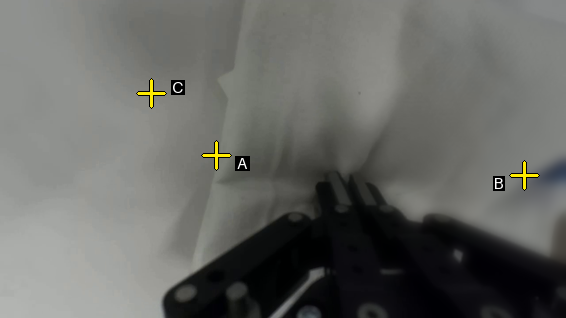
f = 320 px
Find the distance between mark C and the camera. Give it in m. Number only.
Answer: 0.162
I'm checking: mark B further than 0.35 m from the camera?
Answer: no
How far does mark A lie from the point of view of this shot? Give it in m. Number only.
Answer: 0.171
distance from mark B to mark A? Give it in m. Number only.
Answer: 0.154
